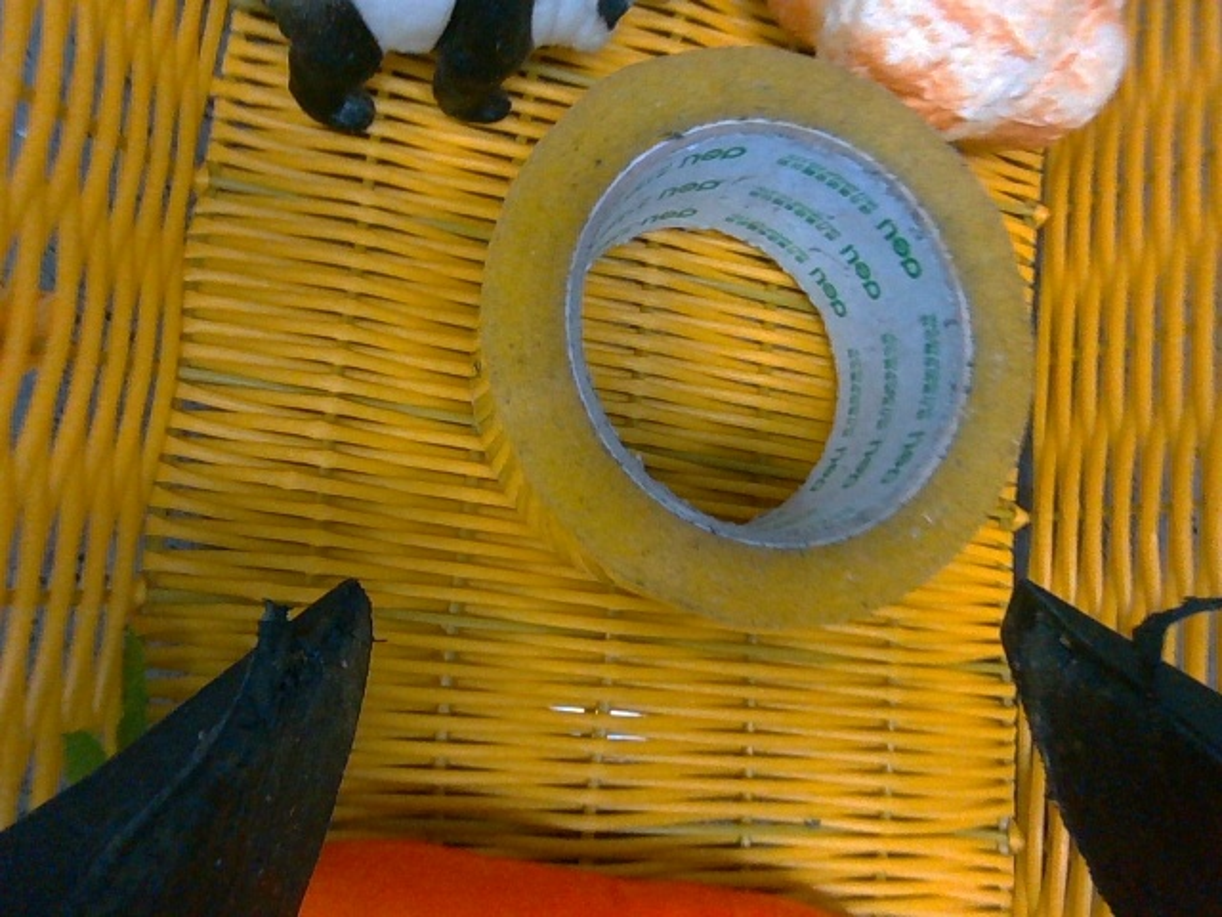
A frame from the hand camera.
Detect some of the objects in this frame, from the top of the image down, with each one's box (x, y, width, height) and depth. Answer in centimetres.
panda toy: [267, 0, 365, 134], 14.9 cm
orange white crumpled object: [768, 0, 360, 147], 16.6 cm
clear tape roll: [475, 48, 556, 581], 15.9 cm

